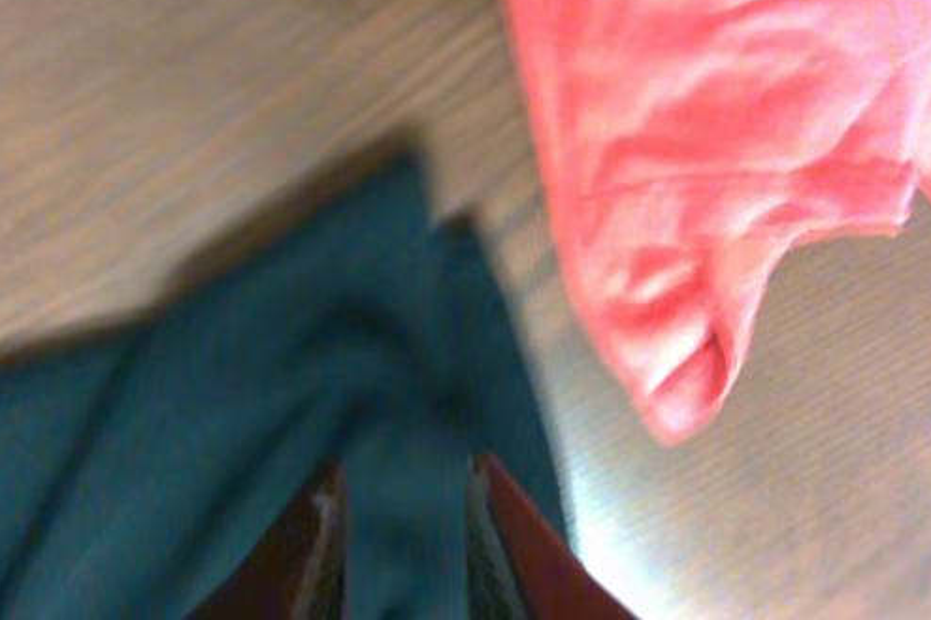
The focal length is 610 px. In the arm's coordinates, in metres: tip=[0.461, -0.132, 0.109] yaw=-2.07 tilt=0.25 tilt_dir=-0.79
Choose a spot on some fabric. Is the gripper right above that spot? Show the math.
Fabric: at (769, 76)
Going straight down, the gripper lands at: (378, 313)
Gap right in the image ≈ 0.116 m
Gap up in the image ≈ 0.077 m
Image right, in the arm's axes = (cos(yaw), sin(yaw)) = (cos(-2.07), sin(-2.07)) = (-0.479, -0.878)
Image up, in the arm's axes = (-sin(yaw), cos(yaw)) = (0.878, -0.479)
Move = gap right * image right + gap up * image up = 0.116 * (-0.479, -0.878) + 0.077 * (0.878, -0.479) = (0.012, -0.139) m
Target = tip + move = (0.461, -0.132) + (0.012, -0.139) = (0.473, -0.271) m
Length of the move = sqrt(0.012^2 + (-0.139)^2) = 0.140 m
Lined up (within 0.02 m)? 0.140 >= 0.02, so no
